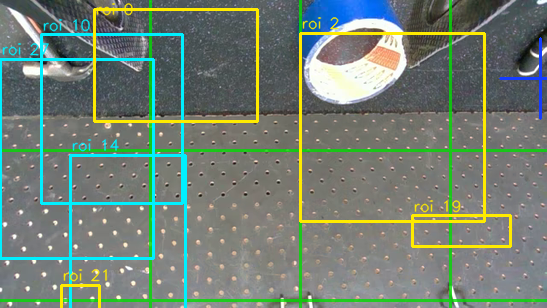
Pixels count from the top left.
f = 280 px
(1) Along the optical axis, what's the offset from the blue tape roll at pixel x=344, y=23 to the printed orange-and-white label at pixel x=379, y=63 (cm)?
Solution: around 6.3 cm
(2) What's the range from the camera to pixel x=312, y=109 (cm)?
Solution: around 36.3 cm
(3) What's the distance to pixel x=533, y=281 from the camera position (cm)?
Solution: around 30.7 cm
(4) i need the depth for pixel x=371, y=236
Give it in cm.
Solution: around 31.3 cm
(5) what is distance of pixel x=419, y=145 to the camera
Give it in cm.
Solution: around 36.0 cm
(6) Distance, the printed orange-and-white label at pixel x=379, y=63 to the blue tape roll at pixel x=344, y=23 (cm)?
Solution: around 8.0 cm
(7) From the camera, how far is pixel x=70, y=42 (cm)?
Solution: around 25.8 cm
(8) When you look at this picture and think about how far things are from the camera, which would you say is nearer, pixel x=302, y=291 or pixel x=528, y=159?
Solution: pixel x=302, y=291
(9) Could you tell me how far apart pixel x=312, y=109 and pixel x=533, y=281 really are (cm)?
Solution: around 31.2 cm
